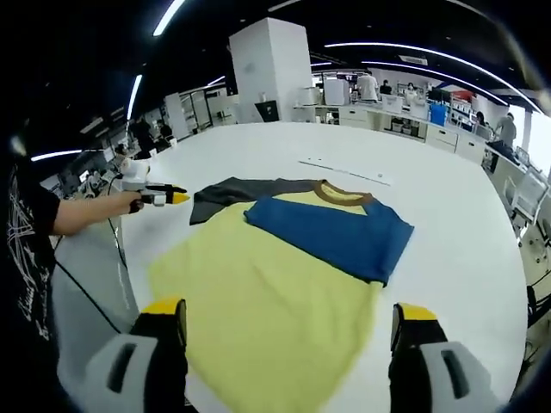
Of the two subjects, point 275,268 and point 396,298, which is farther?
point 275,268

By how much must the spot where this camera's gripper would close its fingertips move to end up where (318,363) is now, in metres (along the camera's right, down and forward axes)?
(0.026, 0.103, 0.021)

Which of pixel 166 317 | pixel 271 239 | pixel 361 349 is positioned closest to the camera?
pixel 166 317

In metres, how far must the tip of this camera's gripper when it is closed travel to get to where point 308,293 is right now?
0.107

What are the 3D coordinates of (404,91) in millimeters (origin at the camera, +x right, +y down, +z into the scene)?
(3942, -4214, 3877)

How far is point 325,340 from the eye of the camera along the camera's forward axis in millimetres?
171

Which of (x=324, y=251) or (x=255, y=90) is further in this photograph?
(x=255, y=90)

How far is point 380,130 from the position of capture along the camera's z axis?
2.418 m

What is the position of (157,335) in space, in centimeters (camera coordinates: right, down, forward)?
(-5.8, 5.3, 5.3)

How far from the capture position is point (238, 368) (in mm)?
150

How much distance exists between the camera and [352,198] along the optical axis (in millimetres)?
368

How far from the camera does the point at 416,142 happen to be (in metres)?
0.683

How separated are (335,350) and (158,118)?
6.941 meters

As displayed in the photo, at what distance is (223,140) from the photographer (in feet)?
3.379

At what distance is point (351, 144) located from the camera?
2.179 feet

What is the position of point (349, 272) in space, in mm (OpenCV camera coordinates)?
(91, 76, 237)

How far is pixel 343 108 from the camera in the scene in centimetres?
195.2

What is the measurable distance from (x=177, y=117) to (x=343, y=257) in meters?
6.983

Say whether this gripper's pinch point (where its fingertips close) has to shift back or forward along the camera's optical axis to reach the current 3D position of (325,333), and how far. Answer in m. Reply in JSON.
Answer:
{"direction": "forward", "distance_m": 0.050}

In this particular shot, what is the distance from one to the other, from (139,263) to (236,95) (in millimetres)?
3598

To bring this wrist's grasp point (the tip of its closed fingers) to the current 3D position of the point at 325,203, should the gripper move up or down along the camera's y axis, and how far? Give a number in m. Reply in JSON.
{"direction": "up", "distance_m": 0.087}

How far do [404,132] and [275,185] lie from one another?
4.869 m

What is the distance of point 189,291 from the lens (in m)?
0.241

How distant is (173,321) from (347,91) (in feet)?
9.202

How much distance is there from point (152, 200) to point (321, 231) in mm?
391

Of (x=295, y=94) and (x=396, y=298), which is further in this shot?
(x=295, y=94)

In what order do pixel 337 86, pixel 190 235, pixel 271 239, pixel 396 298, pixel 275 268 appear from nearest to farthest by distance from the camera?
1. pixel 396 298
2. pixel 275 268
3. pixel 271 239
4. pixel 190 235
5. pixel 337 86
